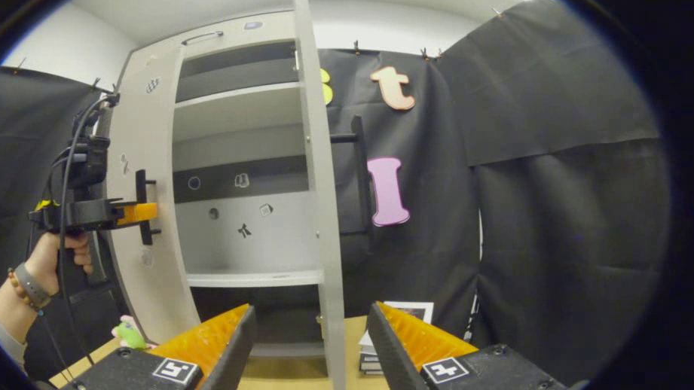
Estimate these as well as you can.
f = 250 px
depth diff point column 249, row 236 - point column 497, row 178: -6.5 centimetres
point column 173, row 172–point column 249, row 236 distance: 14.9 centimetres
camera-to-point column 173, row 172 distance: 26.3 centimetres
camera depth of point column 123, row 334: 14.5 centimetres
